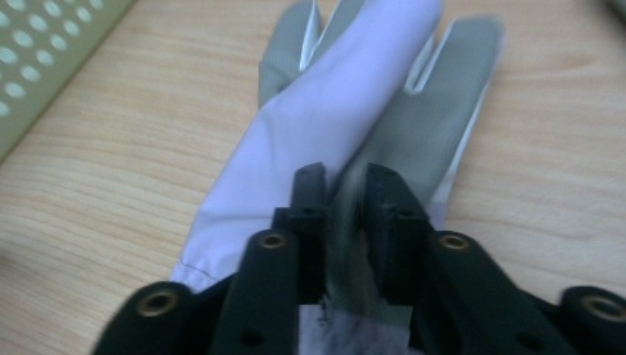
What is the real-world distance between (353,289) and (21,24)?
0.26 meters

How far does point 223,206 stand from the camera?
11.5 cm

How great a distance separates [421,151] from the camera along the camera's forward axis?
11.3 centimetres

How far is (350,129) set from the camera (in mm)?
96

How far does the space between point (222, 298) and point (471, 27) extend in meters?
0.17

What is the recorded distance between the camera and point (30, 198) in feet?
0.63

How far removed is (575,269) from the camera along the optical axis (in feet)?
0.39

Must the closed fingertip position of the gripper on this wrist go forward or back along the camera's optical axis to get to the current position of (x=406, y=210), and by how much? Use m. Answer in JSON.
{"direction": "back", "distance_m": 0.036}

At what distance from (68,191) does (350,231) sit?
0.592 feet

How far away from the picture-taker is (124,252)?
0.16m

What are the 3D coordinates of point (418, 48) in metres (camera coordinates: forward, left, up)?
(0.094, -0.031, 0.038)

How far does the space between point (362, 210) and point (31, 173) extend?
0.711ft

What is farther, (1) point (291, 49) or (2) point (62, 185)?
(2) point (62, 185)

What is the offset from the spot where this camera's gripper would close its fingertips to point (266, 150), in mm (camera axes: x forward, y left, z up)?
(3, 25, 16)

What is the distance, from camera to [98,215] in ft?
0.58

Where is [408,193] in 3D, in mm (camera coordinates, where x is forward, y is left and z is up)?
(85, -25, -4)

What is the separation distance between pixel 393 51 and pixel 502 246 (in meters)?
0.09

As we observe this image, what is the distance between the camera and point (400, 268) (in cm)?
7.7

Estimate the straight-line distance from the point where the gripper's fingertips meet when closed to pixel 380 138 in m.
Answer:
0.03

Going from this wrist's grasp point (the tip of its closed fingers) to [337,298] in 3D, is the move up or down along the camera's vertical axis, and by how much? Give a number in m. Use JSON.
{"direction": "down", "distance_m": 0.027}

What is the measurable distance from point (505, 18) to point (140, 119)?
0.23 metres

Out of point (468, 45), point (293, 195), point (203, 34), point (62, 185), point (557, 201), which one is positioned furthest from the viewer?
point (203, 34)

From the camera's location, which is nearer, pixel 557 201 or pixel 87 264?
pixel 557 201

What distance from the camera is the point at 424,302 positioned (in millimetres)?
70

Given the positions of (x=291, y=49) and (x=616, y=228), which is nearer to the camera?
(x=616, y=228)

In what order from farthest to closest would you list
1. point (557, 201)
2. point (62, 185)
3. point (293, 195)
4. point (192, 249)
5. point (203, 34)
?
point (203, 34), point (62, 185), point (557, 201), point (192, 249), point (293, 195)

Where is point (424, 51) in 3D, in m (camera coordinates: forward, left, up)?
(0.153, -0.054, 0.060)
